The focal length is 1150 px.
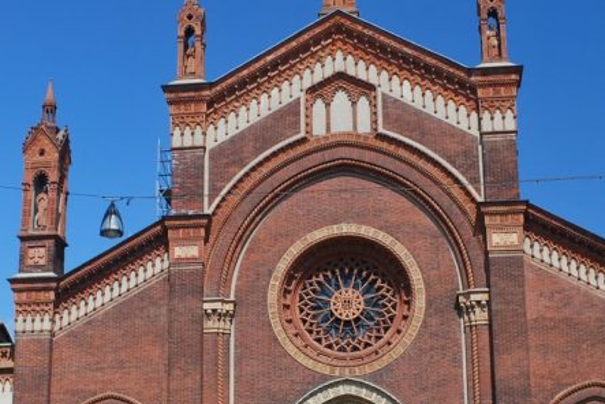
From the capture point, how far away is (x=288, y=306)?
3464 cm

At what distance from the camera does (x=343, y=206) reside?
35062mm

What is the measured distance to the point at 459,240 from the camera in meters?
33.9

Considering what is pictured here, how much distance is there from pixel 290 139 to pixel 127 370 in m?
8.60

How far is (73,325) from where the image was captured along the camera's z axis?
3491 cm

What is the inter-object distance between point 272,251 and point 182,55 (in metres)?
7.14

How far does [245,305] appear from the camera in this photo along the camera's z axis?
34.4 m

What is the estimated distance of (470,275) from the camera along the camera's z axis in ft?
110

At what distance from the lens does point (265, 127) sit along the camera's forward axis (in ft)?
118

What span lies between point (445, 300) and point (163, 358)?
8.58 metres

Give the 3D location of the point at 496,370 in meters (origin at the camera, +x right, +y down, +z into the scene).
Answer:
(5.44, 4.73, 32.06)

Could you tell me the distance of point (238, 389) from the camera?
33.7 metres

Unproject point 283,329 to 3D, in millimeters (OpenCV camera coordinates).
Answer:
(-570, 3809, 34079)

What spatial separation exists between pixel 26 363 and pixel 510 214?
1512 centimetres

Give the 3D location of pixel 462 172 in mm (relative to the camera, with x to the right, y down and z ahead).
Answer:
(4749, -857, 34489)

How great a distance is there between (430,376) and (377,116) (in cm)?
818

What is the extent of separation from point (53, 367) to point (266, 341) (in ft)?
21.6

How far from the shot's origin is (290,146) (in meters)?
35.5
